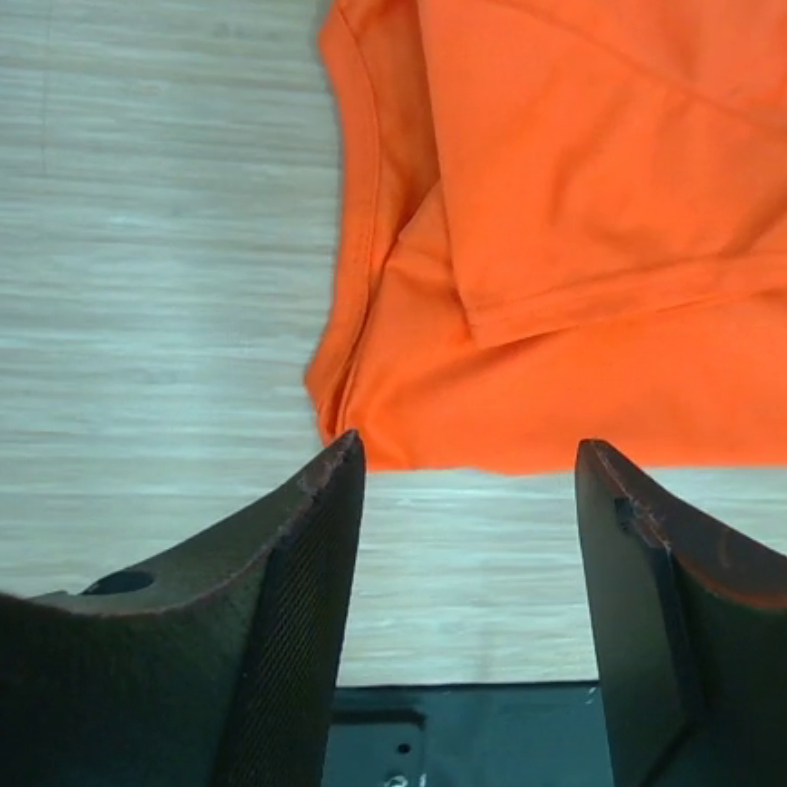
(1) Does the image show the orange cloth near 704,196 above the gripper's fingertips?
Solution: Yes.
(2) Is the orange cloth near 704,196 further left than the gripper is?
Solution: No.
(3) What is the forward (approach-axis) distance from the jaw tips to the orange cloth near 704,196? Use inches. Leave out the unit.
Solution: 6.6
